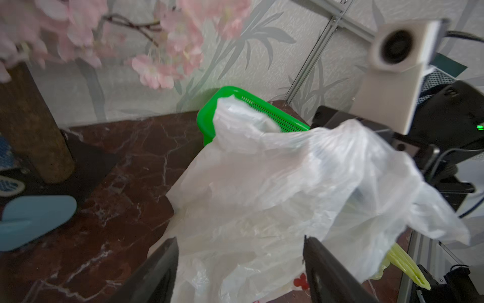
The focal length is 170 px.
Operator: Hit the blue scoop seen at (42, 217) sideways toward the farthest side edge of the frame. Which way is that, right or left?
a) right
b) left
Robot: a
Operator: Would shoving the blue scoop seen at (42, 217) rightward bring it closer to the middle of the picture?
a) no
b) yes
Robot: b
